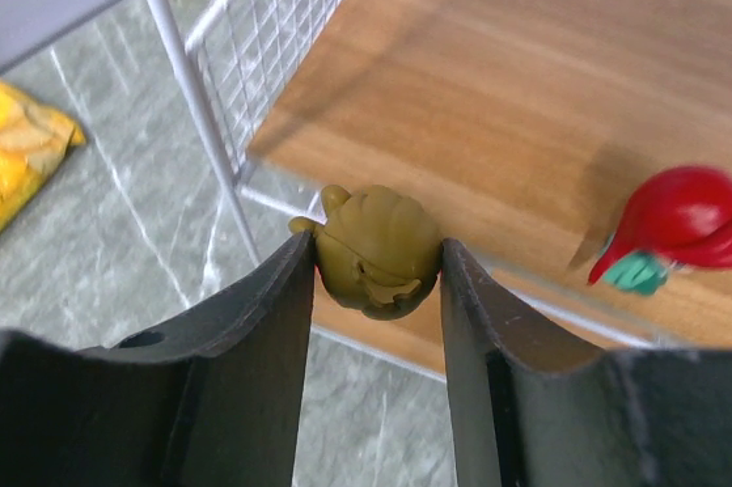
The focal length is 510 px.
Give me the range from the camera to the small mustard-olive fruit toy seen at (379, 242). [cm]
approximately 13.5 centimetres

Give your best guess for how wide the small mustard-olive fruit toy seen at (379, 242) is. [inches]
approximately 1.7 inches

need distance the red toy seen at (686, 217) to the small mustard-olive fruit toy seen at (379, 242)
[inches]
approximately 3.5 inches

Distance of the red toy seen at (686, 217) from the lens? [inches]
approximately 5.8 inches

